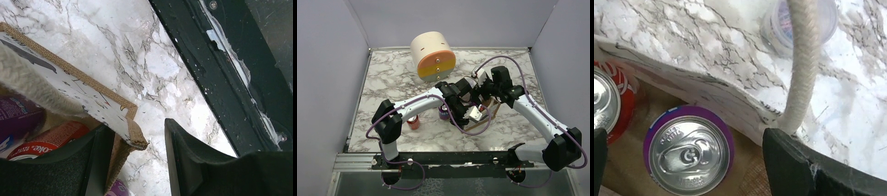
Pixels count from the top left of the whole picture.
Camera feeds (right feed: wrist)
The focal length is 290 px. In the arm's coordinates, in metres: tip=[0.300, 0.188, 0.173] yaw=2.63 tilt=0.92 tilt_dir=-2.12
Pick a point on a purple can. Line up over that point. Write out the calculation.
Purple can: pixel (688, 151)
Spot straight below the gripper: (683, 127)
Gap right in the image ≈ 0.003 m
Gap up in the image ≈ -0.016 m
Image right, in the arm's axes = (cos(yaw), sin(yaw)) = (cos(2.63), sin(2.63)) = (-0.872, 0.490)
Image up, in the arm's axes = (-sin(yaw), cos(yaw)) = (-0.490, -0.872)
Move = gap right × image right + gap up × image up = 0.003 × (-0.872, 0.490) + (-0.016) × (-0.490, -0.872) = (0.005, 0.015) m
Goal = tip + move = (0.300, 0.188) + (0.005, 0.015) = (0.305, 0.203) m
Length of the move = √(0.005² + 0.015²) = 0.016 m
Lined up before moving (within 0.02 m)? 0.016 < 0.02, so yes
